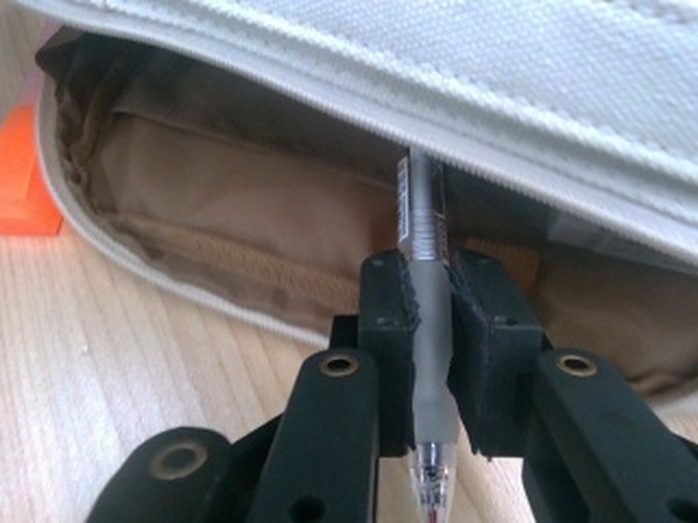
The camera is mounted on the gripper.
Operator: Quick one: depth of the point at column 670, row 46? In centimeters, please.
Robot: ~6.0 centimeters
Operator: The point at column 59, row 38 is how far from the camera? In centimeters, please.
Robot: ~16.5 centimeters
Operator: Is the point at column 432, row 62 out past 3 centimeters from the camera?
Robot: Yes
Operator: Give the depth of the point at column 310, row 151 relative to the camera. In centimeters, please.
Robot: ~14.9 centimeters
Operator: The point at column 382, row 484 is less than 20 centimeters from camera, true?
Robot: Yes
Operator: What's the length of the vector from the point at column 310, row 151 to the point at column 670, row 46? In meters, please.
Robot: ~0.104 meters
